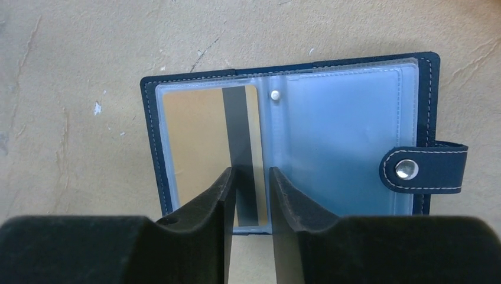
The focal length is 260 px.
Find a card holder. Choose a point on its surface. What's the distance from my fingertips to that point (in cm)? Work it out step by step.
Where the fingertips would meet: at (252, 172), depth ≈ 15.0 cm
Card holder: at (328, 119), depth ≈ 13.8 cm
Forward = object depth - fingertip depth = 13.8 - 15.0 = -1.2 cm
Right of the fingertips ≈ 4.1 cm
Down from the fingertips ≈ -2.9 cm
Distance = √(forward² + right² + down²) = √((-1.2)² + 4.1² + (-2.9)²) = 5.2 cm
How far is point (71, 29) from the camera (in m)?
0.157
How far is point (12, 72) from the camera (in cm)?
17.0
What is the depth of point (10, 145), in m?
0.183
